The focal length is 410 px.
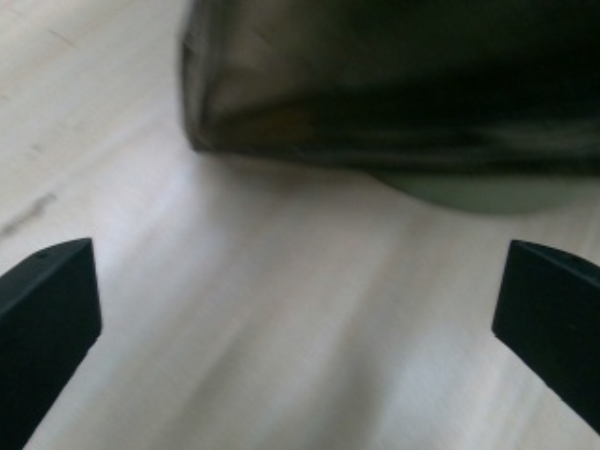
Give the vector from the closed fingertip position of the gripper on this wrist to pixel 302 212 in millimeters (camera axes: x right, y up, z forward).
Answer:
(2, 12, 49)

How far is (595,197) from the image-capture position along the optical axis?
0.184 meters

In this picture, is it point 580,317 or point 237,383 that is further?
point 237,383

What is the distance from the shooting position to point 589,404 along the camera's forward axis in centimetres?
7.3

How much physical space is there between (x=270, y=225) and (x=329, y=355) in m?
0.052

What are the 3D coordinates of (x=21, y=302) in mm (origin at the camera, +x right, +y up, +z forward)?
(-42, -12, 57)

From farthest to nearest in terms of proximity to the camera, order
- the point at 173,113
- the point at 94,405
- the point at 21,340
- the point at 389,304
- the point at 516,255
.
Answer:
1. the point at 173,113
2. the point at 389,304
3. the point at 94,405
4. the point at 516,255
5. the point at 21,340

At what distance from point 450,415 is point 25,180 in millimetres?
179

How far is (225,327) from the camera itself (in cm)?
14.0

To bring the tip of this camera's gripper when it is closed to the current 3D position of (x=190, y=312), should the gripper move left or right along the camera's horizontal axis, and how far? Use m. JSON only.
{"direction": "left", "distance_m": 0.037}

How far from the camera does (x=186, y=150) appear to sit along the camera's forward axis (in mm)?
169

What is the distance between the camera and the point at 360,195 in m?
0.170

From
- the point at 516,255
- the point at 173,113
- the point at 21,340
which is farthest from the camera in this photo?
the point at 173,113

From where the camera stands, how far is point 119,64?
18.5cm

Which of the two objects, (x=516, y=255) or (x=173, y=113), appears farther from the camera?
(x=173, y=113)

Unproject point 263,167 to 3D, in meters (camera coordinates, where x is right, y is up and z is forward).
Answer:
(-0.016, 0.024, 0.170)

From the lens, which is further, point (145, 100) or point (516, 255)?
point (145, 100)

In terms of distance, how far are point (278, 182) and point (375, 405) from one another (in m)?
0.089

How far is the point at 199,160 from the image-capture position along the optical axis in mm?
167

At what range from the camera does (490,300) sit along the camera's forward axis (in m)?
0.157

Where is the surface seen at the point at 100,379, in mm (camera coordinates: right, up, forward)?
(-65, -51, 127)

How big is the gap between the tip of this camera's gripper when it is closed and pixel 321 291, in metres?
0.041

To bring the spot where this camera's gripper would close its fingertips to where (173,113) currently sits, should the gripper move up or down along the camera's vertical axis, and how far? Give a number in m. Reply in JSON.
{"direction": "up", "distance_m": 0.057}

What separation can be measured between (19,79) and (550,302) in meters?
0.214

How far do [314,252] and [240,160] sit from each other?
5.0 centimetres

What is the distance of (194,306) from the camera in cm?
14.1

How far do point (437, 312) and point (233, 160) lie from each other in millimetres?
99
